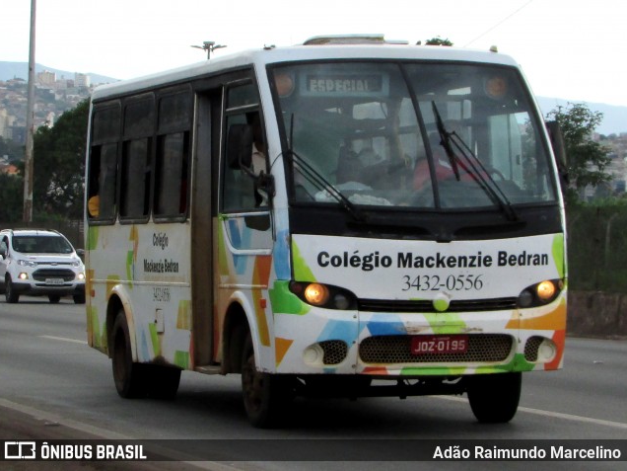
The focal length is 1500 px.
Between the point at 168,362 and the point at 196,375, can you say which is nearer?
the point at 168,362

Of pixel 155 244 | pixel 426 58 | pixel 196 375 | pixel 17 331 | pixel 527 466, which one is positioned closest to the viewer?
pixel 527 466

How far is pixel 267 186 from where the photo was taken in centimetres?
1026

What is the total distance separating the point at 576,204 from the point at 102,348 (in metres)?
13.7

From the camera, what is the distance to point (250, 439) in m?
10.5

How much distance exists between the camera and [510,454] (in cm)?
959

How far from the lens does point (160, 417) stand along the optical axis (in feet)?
40.2

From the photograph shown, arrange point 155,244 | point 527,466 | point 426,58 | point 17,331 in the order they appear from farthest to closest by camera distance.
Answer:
point 17,331 → point 155,244 → point 426,58 → point 527,466

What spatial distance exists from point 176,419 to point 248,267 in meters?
1.93

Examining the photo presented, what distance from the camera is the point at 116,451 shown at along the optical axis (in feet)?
30.2

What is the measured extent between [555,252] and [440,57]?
1640mm

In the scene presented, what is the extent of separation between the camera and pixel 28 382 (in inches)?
604

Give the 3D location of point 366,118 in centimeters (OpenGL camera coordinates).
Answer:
(37, 82, -1053)

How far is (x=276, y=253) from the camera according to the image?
10.2 meters

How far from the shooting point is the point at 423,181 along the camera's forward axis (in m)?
10.4

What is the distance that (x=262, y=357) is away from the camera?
406 inches

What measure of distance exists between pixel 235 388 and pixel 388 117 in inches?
199

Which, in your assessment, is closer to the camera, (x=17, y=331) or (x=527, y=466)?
(x=527, y=466)

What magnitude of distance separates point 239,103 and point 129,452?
10.2 ft

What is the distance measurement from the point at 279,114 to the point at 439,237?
1402mm

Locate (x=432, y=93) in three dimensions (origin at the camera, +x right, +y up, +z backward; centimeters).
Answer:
(85, 101, -1073)

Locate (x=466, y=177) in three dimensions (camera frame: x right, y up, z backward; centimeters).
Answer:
(107, 41, -1047)
